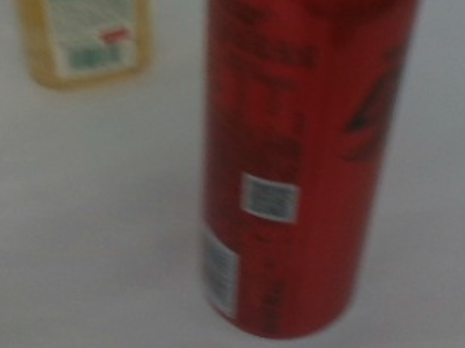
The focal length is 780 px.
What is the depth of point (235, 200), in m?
0.237
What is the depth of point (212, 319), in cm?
28.0
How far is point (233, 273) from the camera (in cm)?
25.9
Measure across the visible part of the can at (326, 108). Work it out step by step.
Physical size: about 5.1 cm
Endpoints: (207, 103), (391, 111)
Size in pixels = sqrt((391 - 207)^2 + (111 - 103)^2) = 184 px
